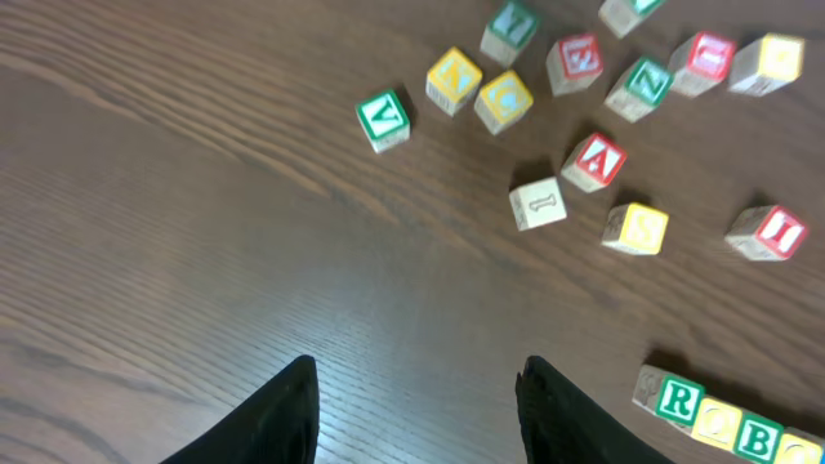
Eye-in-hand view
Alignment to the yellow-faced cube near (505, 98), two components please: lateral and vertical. right by 0.066 m, up by 0.026 m
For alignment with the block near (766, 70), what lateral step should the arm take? right by 0.261 m
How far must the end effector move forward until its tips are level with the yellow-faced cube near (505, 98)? 0.244 m
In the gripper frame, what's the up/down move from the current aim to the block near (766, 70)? up by 0.045 m
